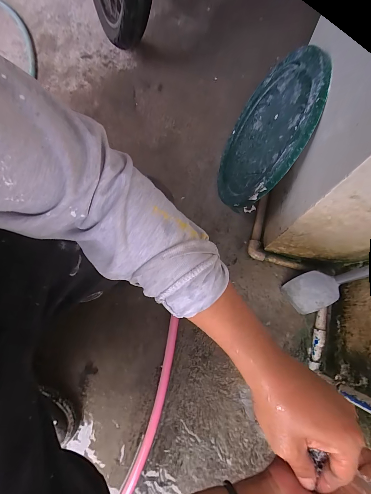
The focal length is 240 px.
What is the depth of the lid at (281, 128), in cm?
48.0
